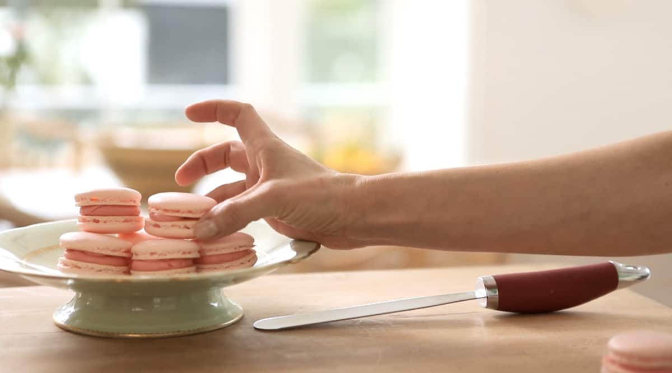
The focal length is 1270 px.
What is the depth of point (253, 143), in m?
0.904
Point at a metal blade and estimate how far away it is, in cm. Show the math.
Location: (360, 309)
Endpoints: (254, 326), (476, 295)
Size in the image = √((476 - 254)² + (326 - 295)²) = 224 px
Physical size ≈ 15.1 cm
Depth = focal length · physical size / size in the image = 1270 · 15.1 / 224 = 85.6 cm
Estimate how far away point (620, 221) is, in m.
0.867
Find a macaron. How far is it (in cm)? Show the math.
Location: (93, 254)
Endpoints: (63, 252), (130, 256)
Size in the image = √((130 - 63)² + (256 - 252)²) = 67 px
Physical size ≈ 4.3 cm
Depth = focal length · physical size / size in the image = 1270 · 4.3 / 67 = 81.5 cm
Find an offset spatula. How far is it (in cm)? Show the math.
Location: (496, 293)
Endpoints: (254, 326), (649, 275)
Size in the image = √((649 - 254)² + (326 - 275)²) = 398 px
Physical size ≈ 27.7 cm
Depth = focal length · physical size / size in the image = 1270 · 27.7 / 398 = 88.4 cm
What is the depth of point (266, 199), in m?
0.847
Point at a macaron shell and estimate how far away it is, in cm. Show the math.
Location: (95, 243)
Endpoints: (59, 238), (130, 248)
Size in the image = √((130 - 59)² + (248 - 238)²) = 72 px
Physical size ≈ 4.6 cm
Depth = focal length · physical size / size in the image = 1270 · 4.6 / 72 = 81.1 cm
